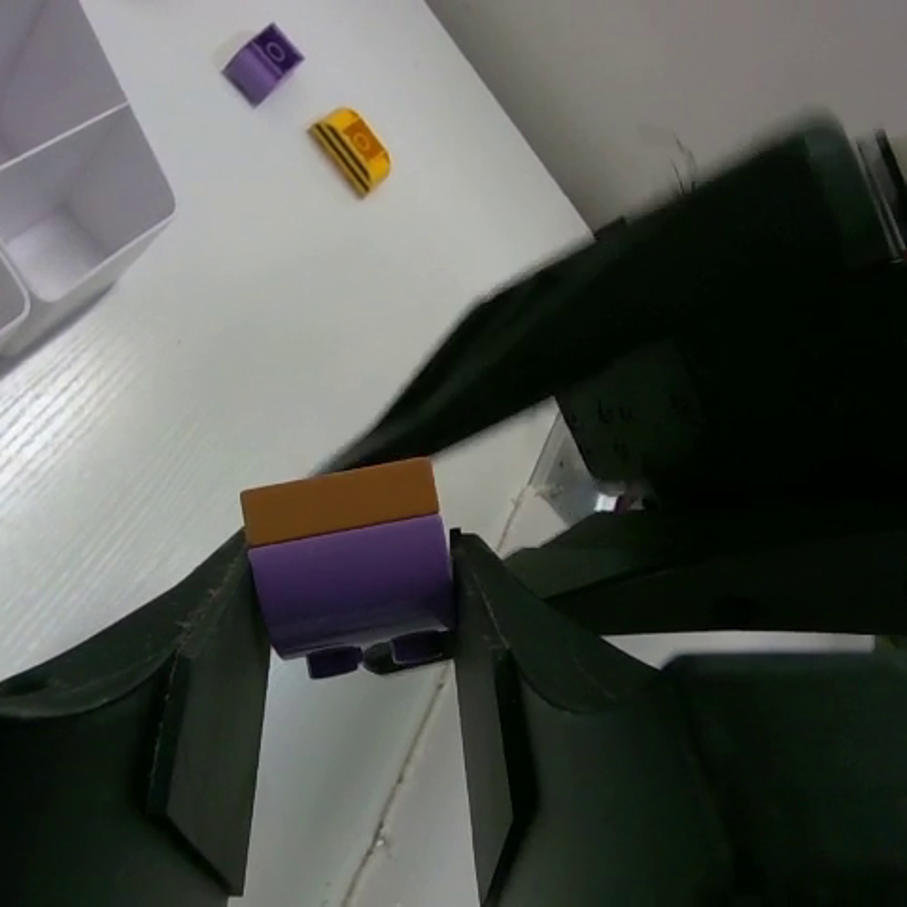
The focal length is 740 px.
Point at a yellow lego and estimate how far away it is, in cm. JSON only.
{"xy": [344, 136], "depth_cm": 53.6}
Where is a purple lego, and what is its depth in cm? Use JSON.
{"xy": [265, 61], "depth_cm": 50.1}
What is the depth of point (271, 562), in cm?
12.0
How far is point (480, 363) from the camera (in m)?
0.146
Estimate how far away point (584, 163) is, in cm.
80.0
